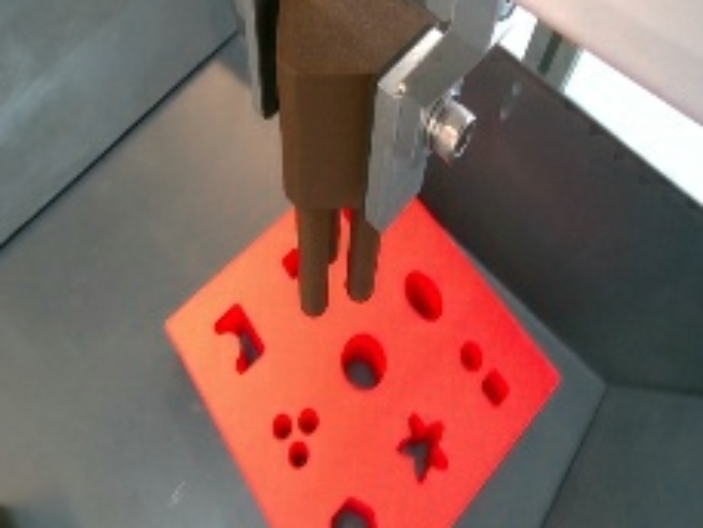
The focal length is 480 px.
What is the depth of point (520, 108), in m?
0.39
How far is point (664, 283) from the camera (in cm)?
36.5
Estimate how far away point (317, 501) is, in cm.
34.7
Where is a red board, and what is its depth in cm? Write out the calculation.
Position in the image: (360, 434)
Endpoints: (249, 483), (489, 293)
Size in the image = sqrt((489 - 249)^2 + (483 - 293)^2) = 306 px
Physical size: about 22.9 cm
Distance = focal length * physical size / size in the image = 480 * 22.9 / 306 = 35.9 cm
